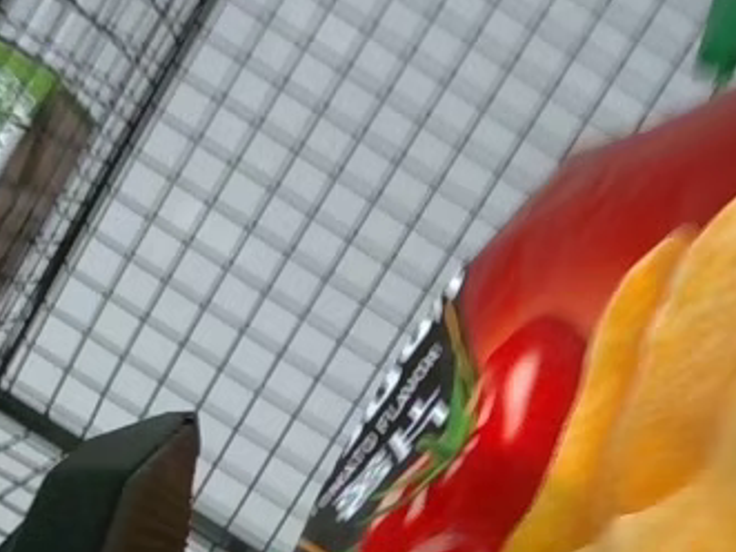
* **depth of the point at 432,519:** 12 cm
* **range the point at 697,526 to the point at 118,461:** 5 cm
* **direct distance the point at 712,321–the point at 50,481:** 7 cm
* **lens-to-point at 697,526 distance:** 7 cm
* **measured depth of the point at 50,481:** 8 cm
* **the point at 668,352 distance from lens:** 9 cm
* **the point at 712,321 depth value:** 9 cm
